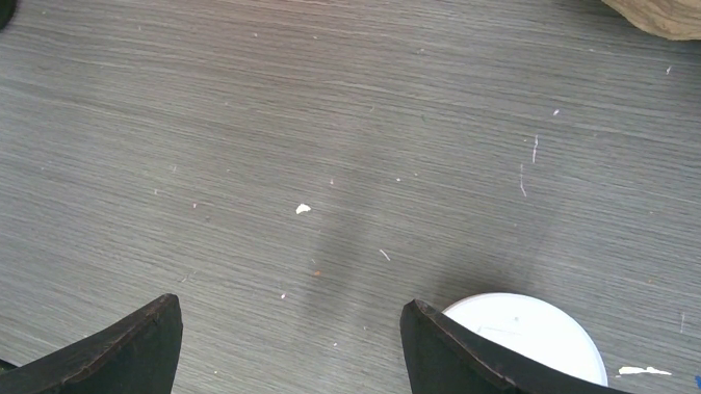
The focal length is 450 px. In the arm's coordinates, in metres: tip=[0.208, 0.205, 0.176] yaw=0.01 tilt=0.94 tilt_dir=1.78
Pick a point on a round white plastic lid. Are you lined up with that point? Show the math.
Round white plastic lid: at (517, 321)
Going straight down, the gripper lands at: (356, 289)
Gap right in the image ≈ 0.092 m
Gap up in the image ≈ -0.014 m
Image right, in the arm's axes = (cos(yaw), sin(yaw)) = (cos(0.01), sin(0.01)) = (1.000, 0.010)
Image up, in the arm's axes = (-sin(yaw), cos(yaw)) = (-0.010, 1.000)
Move = gap right × image right + gap up × image up = 0.092 × (1.000, 0.010) + (-0.014) × (-0.010, 1.000) = (0.092, -0.013) m
Target = tip + move = (0.208, 0.205) + (0.092, -0.013) = (0.300, 0.192) m
Length of the move = √(0.092² + (-0.013)²) = 0.093 m
Lined up (within 0.02 m)? 0.093 ≥ 0.02, so no
